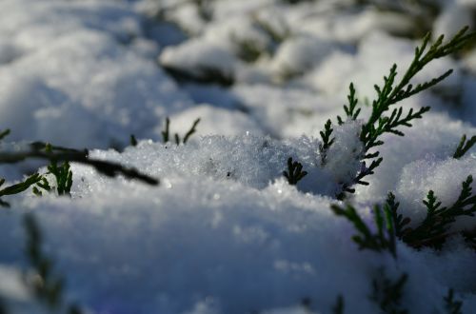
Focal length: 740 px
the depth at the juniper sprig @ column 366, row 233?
The juniper sprig @ column 366, row 233 has a depth from the camera of 29 cm.
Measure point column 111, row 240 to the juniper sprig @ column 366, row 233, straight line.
Between point column 111, row 240 and the juniper sprig @ column 366, row 233, the distance is 10 cm.
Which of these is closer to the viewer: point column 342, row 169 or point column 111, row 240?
When point column 342, row 169 and point column 111, row 240 are compared by distance to the camera, the closer is point column 111, row 240.
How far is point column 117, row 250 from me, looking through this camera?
The depth of point column 117, row 250 is 27 cm.
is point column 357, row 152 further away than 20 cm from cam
yes
